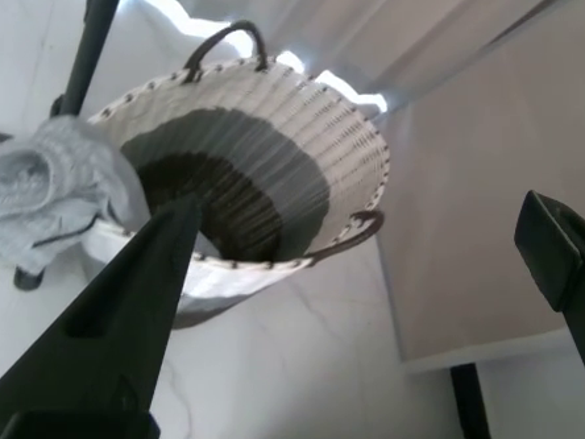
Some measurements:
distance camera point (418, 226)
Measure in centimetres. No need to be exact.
123 centimetres
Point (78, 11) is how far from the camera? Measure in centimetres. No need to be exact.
104 centimetres
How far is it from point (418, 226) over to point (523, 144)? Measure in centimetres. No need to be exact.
36 centimetres
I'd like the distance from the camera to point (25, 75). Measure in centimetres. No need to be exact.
92 centimetres
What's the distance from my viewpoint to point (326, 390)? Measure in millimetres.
1030 millimetres
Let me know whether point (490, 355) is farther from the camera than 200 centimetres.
No
